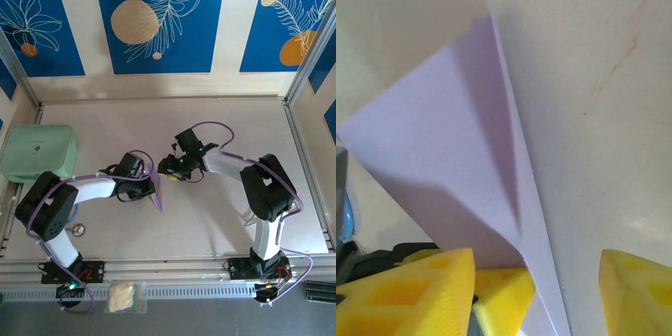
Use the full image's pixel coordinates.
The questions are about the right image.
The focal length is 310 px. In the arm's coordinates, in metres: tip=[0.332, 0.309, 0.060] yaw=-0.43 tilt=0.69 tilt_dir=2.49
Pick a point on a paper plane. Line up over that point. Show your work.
Paper plane: pixel (441, 162)
Going straight down, the gripper lands at: (607, 205)
Error right in the image: about -0.064 m
Error up in the image: about 0.015 m
Image right, in the arm's axes = (cos(yaw), sin(yaw)) = (cos(-0.43), sin(-0.43)) = (0.909, -0.417)
Image up, in the arm's axes = (-sin(yaw), cos(yaw)) = (0.417, 0.909)
Move = error right * image right + error up * image up = -0.064 * (0.909, -0.417) + 0.015 * (0.417, 0.909) = (-0.052, 0.040) m
New position = tip + move = (0.332, 0.309) + (-0.052, 0.040) = (0.280, 0.349) m
Length of the move = sqrt((-0.052)^2 + 0.040^2) = 0.066 m
Already lined up (within 0.02 m)? 0.066 >= 0.02, so no
